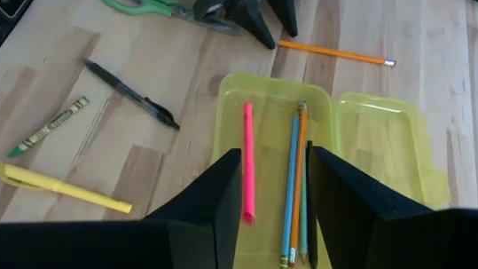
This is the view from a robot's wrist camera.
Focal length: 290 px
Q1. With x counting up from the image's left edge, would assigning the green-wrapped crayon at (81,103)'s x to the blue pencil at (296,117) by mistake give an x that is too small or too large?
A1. Too small

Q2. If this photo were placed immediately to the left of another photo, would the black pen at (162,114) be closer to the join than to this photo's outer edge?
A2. No

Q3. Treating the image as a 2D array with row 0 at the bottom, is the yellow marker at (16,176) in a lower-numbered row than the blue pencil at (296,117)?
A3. Yes

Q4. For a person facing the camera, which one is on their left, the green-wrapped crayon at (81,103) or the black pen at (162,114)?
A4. The black pen

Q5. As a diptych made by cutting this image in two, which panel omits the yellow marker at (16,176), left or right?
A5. Right

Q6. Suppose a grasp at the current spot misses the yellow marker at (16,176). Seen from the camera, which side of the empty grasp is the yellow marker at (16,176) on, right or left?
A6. Left

